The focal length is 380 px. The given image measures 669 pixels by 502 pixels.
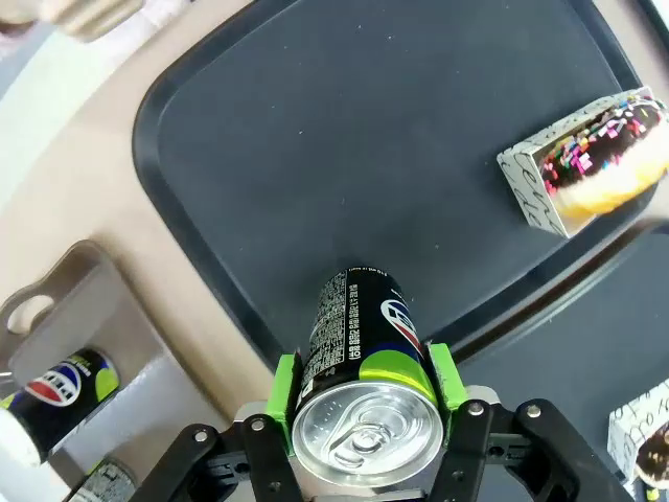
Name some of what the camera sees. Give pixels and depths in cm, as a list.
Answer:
- can (362, 349): 12.4 cm

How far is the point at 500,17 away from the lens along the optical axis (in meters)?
0.20

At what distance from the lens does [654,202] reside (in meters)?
0.22

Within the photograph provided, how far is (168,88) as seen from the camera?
226 mm

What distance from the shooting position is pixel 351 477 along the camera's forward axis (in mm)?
111

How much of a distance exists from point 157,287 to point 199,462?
7.96 inches

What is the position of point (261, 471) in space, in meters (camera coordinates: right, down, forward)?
(-0.019, 0.055, 0.086)

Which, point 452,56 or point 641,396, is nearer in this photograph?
point 452,56

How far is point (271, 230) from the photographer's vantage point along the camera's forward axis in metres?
0.24

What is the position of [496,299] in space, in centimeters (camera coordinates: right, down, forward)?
(11.1, 3.0, 24.3)

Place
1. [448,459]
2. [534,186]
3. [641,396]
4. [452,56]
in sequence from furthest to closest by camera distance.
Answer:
[641,396] → [452,56] → [534,186] → [448,459]

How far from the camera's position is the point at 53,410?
0.20 meters

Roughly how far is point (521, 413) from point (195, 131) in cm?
24.0

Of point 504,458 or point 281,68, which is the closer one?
point 504,458

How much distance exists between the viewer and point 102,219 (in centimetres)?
25.7

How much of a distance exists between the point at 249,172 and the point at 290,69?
0.07m

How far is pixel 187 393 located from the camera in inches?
10.98

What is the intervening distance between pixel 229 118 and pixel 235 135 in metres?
0.01
